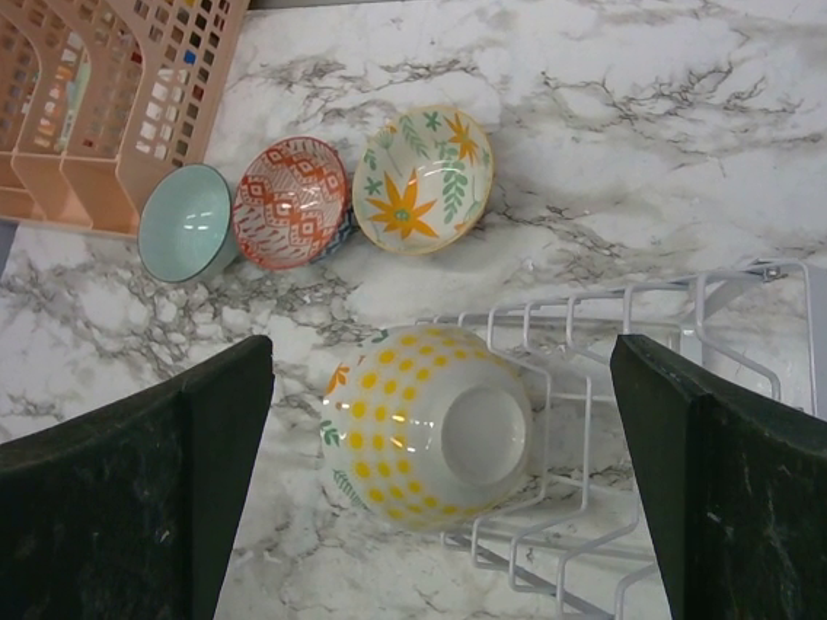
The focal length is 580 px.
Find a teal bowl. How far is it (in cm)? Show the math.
Pixel: (187, 223)
Endpoints: (178, 169), (191, 279)
Span in pixels = √((191 - 178)² + (279 - 169)²) = 111 px
True span ≈ 10.5 cm
Distance = focal length × true span / span in pixels = 580 × 10.5 / 111 = 54.9 cm
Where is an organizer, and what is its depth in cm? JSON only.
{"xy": [102, 53], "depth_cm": 57.6}
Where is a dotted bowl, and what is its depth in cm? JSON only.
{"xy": [424, 424], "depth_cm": 28.7}
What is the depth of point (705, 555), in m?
0.09
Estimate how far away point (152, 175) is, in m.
0.56
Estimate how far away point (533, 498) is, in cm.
41.6
